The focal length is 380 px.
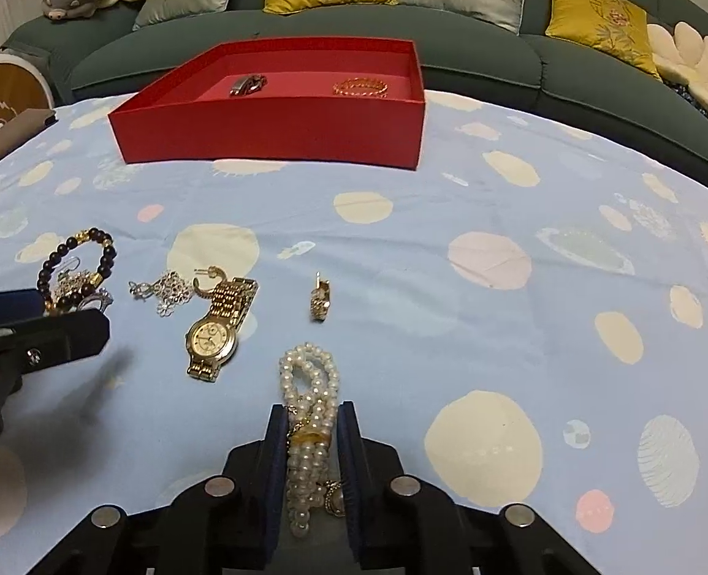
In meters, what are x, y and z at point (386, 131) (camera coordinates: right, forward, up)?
(0.023, 0.231, 0.102)

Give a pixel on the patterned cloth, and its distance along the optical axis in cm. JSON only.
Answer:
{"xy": [526, 318], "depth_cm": 16.9}

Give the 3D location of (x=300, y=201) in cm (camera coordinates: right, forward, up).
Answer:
(-3.2, 22.4, 5.3)

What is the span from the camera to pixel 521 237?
0.686 feet

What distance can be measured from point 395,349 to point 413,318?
19 millimetres

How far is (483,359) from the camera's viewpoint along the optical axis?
0.503 ft

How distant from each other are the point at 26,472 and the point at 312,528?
129 mm

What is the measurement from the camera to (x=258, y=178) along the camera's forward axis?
0.241m

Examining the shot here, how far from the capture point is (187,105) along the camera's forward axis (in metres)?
0.224

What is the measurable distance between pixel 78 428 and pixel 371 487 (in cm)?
13.0

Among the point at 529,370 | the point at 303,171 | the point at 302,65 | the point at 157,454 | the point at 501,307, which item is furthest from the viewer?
the point at 302,65

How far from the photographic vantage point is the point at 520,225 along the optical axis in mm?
217

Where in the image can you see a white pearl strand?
(308, 373)

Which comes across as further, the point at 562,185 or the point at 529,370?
the point at 562,185

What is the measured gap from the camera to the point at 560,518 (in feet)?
0.348

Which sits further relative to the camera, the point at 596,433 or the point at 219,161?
the point at 219,161

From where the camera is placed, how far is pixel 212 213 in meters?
0.216

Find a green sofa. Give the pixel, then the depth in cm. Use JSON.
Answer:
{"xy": [587, 67], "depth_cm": 70.6}

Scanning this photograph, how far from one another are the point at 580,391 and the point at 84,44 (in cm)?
155.9

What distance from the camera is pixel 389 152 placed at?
0.243 m
